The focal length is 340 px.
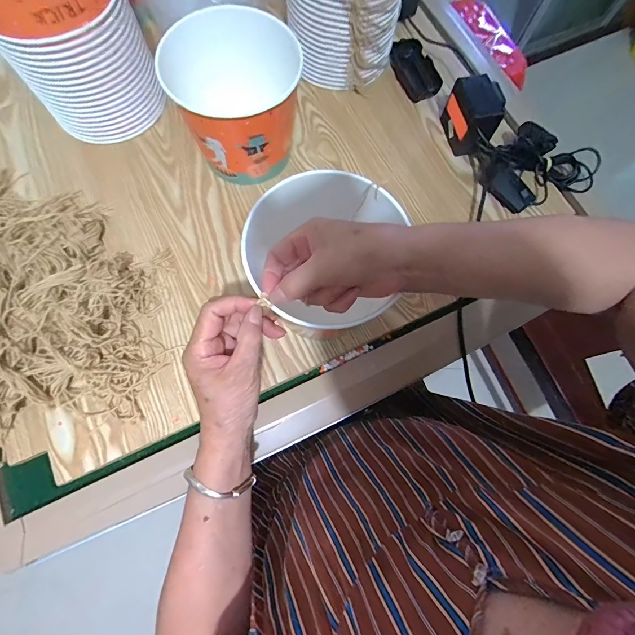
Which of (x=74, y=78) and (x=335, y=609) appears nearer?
(x=335, y=609)

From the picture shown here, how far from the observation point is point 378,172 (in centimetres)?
51.1

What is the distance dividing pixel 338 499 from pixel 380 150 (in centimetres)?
48.4

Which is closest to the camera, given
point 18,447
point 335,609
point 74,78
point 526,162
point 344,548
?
point 335,609

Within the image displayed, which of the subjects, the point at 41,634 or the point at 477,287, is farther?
the point at 41,634

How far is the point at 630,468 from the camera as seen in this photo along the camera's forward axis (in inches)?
8.67

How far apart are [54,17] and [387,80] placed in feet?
1.489

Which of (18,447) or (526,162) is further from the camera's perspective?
(526,162)

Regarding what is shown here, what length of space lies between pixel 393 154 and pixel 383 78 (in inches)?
6.06

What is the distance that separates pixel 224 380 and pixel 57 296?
25.2cm

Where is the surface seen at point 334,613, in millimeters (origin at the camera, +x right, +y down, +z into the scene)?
(12, 207, 237)

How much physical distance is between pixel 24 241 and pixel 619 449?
0.609 meters

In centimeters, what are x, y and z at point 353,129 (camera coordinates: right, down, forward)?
(5.6, -29.4, 53.0)

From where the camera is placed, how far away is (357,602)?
0.231 m

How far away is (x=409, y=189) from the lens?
0.501 metres

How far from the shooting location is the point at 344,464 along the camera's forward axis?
393 mm

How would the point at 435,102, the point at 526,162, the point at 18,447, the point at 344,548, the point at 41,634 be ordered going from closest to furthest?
the point at 344,548 < the point at 18,447 < the point at 526,162 < the point at 435,102 < the point at 41,634

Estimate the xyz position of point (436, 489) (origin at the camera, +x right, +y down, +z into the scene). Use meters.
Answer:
(0.106, 0.153, 0.300)

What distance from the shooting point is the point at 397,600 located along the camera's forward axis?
8.57 inches

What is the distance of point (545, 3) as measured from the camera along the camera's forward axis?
1.778 metres

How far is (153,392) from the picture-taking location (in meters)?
0.406

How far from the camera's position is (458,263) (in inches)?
10.38

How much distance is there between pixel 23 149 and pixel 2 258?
0.197 metres
